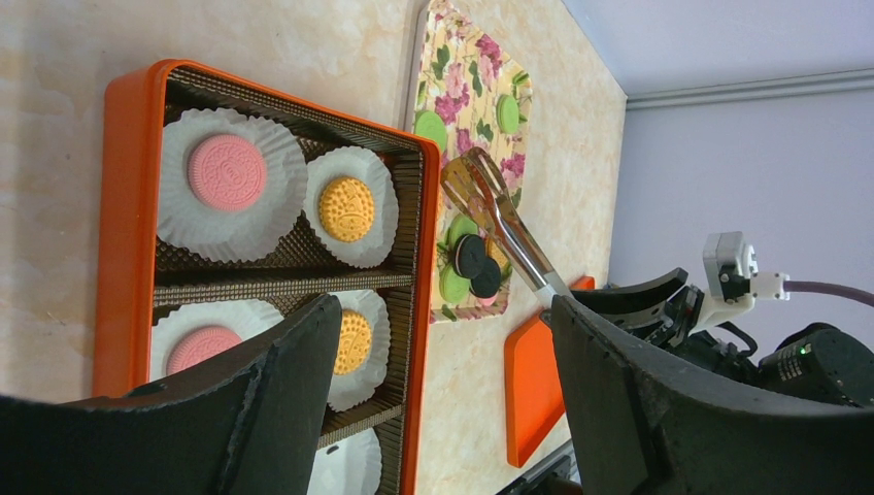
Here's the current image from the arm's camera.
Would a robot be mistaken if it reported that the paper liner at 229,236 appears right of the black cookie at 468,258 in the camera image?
Yes.
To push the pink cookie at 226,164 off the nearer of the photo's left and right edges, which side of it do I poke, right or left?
Right.
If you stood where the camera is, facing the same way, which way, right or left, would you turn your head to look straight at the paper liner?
Left.
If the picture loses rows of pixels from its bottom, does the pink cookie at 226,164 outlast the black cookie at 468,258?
Yes.
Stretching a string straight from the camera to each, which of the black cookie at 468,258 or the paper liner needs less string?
The paper liner.
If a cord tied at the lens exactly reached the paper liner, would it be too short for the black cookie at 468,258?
Yes.
